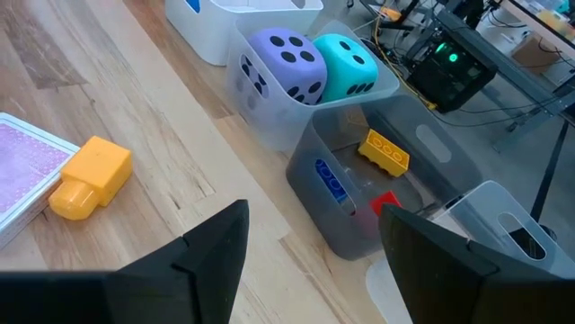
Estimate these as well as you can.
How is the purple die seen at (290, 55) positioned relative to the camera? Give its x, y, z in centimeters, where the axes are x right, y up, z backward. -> 0.2, 11.4, -30.8
